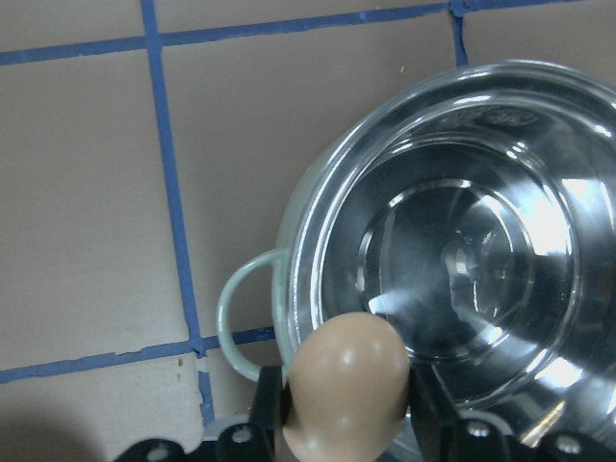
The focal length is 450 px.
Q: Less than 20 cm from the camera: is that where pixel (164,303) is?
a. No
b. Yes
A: a
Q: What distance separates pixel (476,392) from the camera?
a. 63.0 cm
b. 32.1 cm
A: b
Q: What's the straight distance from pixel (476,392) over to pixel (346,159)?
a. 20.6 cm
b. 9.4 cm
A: a
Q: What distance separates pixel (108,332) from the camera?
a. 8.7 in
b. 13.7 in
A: b
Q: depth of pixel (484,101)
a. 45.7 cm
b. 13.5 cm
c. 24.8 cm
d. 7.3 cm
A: c
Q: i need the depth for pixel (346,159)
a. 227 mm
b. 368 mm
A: a
